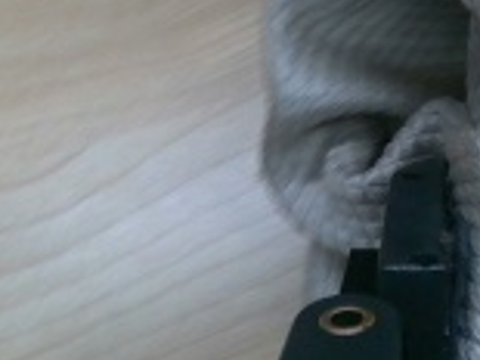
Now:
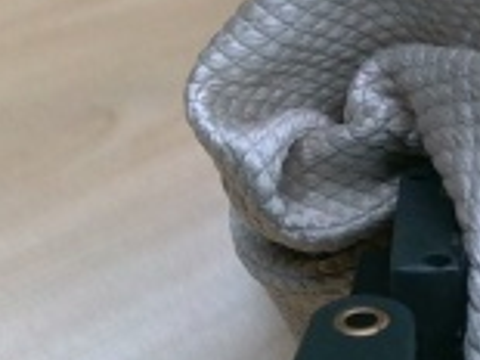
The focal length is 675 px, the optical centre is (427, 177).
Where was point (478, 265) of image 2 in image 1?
moved
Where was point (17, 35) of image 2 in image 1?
out of view
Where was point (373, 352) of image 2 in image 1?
on the gripper
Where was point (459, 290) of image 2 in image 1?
moved
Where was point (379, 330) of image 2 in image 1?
on the gripper
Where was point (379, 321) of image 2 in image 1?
on the gripper
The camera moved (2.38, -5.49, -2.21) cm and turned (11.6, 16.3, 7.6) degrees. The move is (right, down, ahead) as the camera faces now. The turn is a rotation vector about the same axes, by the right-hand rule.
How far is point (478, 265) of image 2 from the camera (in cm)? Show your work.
In image 1: it moved, so can't triangulate
Depth by eye ≈ 8.1 cm
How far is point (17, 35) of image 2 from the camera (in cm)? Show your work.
In image 1: out of view, so can't triangulate
Depth by eye ≈ 23.3 cm
